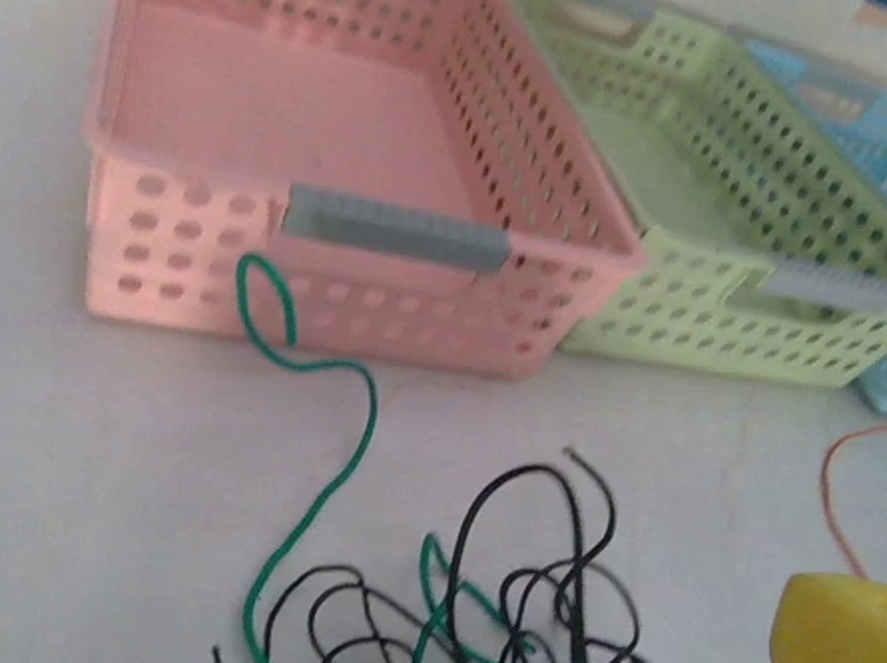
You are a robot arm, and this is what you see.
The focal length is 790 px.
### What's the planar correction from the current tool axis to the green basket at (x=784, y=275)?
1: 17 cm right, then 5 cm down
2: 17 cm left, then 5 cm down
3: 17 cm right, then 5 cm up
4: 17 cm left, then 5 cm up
1

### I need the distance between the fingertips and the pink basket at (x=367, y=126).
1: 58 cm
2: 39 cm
2

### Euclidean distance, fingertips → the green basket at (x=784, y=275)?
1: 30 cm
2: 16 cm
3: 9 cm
1

